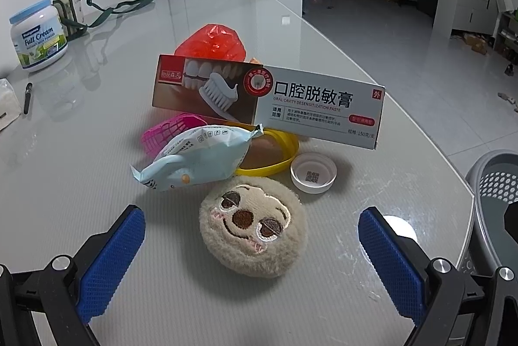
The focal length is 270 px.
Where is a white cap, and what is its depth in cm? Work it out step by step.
Position in the image: (313, 174)
Endpoints: (290, 168), (335, 178)
Apparent size = √((335 − 290)² + (178 − 168)²) = 46 px
Physical size ≈ 4.1 cm
Depth = focal length × physical size ÷ apparent size = 270 × 4.1 ÷ 46 = 24.1 cm
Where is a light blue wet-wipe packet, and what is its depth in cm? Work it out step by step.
Position in the image: (196, 162)
Endpoints: (193, 128), (203, 183)
Apparent size = √((203 − 193)² + (183 − 128)²) = 56 px
Physical size ≈ 4.0 cm
Depth = focal length × physical size ÷ apparent size = 270 × 4.0 ÷ 56 = 19.3 cm
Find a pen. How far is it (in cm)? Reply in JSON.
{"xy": [27, 98], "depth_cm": 37.6}
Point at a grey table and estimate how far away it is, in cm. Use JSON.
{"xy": [35, 190], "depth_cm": 22.6}
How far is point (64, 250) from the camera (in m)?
0.178
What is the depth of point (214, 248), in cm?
15.6
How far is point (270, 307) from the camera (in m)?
0.151
